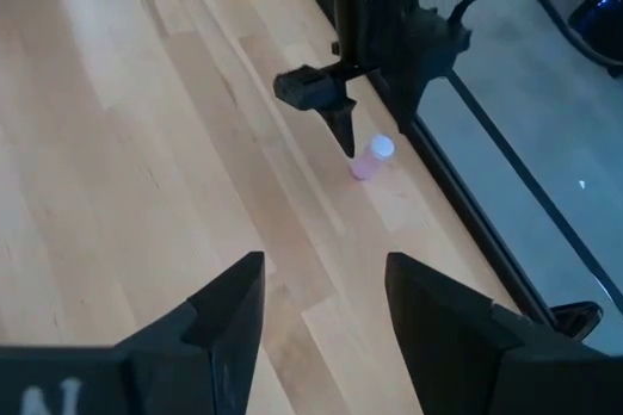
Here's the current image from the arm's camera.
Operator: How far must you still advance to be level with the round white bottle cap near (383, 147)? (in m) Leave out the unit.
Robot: 0.318
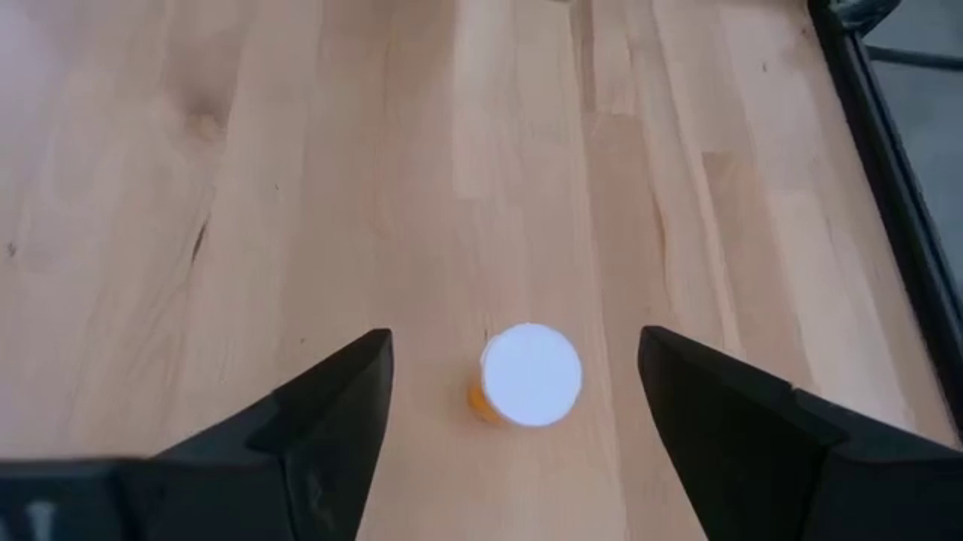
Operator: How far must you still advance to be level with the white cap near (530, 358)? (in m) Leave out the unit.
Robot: 0.094
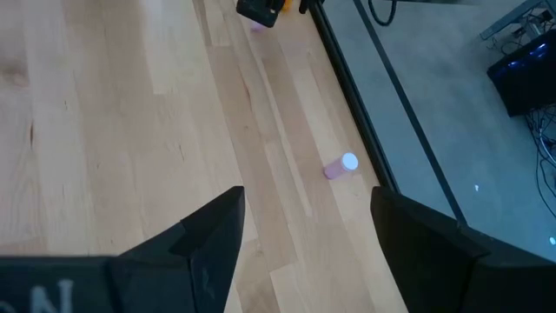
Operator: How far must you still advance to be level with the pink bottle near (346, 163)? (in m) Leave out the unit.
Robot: 0.290
